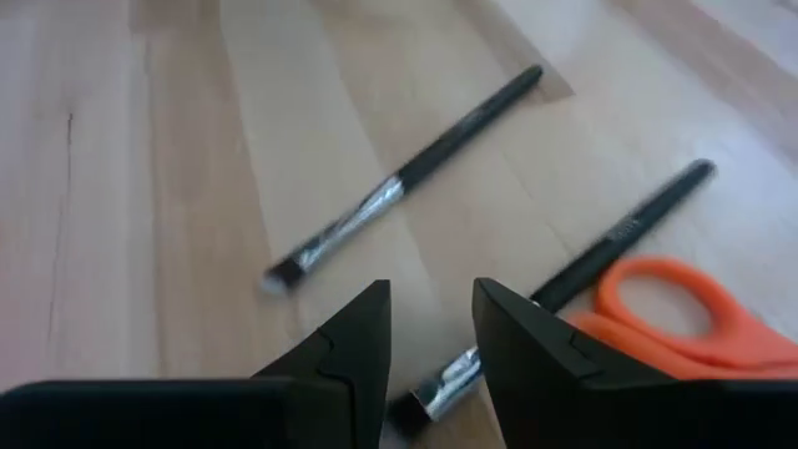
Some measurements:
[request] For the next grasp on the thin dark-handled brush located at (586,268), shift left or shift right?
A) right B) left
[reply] A
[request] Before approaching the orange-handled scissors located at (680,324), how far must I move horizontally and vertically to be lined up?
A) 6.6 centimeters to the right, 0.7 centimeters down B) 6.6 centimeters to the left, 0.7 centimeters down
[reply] A
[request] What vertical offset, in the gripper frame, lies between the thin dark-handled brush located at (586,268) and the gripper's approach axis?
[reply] 0.5 centimeters up.
